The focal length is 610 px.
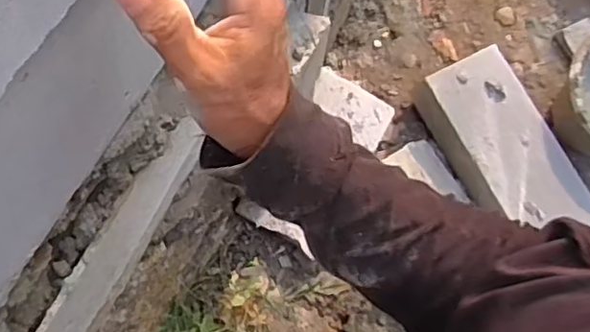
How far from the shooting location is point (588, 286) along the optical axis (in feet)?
0.998

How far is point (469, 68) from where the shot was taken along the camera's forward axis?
135.8cm

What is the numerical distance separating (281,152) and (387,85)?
47.41 inches

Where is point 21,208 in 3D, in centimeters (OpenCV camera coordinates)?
(-21.1, 3.3, 44.7)

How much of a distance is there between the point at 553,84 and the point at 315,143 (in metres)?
1.342

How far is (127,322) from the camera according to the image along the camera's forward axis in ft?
2.627

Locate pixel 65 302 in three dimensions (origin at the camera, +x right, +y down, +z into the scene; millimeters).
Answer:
(-214, 127, 549)

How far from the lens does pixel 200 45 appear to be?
27.9 cm

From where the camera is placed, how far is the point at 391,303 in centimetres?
39.4

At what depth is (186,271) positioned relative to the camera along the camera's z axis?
1.087 metres

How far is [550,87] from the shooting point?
151.7 centimetres

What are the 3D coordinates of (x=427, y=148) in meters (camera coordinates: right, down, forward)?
(0.289, -0.042, 1.398)

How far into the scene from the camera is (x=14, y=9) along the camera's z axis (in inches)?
11.63

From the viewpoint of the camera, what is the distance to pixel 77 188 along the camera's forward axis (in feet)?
1.686

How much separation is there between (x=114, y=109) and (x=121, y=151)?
0.053 meters

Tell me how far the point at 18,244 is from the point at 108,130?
0.120m
